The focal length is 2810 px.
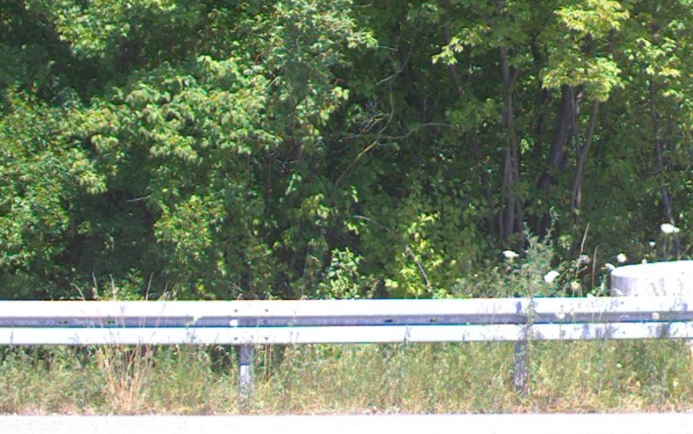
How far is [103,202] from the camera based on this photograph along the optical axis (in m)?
23.1

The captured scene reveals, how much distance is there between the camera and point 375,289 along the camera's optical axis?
23.8 meters

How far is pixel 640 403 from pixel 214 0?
4.72 meters

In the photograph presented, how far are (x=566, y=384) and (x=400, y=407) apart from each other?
1248 mm

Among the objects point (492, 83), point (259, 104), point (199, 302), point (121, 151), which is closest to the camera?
point (199, 302)

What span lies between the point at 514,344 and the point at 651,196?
4926mm

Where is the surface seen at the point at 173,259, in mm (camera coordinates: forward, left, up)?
(23335, 1421, -348)

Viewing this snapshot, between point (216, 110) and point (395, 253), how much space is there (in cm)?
329

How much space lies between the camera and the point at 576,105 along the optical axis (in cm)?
2606

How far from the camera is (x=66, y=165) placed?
21.9 m

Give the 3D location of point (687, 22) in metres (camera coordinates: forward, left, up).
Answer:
(24.31, -2.96, 1.68)

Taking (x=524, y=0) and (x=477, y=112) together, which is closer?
(x=524, y=0)

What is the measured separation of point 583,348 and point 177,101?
12.1 ft

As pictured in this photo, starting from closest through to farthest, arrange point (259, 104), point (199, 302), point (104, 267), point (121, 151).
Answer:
point (199, 302) < point (259, 104) < point (104, 267) < point (121, 151)

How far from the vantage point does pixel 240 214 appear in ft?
71.3

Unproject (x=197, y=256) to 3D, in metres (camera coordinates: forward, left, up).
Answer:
(22.50, 1.19, -0.32)

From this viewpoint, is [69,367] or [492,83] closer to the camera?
[69,367]

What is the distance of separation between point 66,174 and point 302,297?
8.28 feet

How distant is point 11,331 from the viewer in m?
20.2

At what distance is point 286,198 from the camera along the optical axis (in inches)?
940

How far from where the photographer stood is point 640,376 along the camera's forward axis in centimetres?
2046

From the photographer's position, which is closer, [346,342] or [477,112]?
[346,342]

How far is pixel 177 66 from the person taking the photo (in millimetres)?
23780
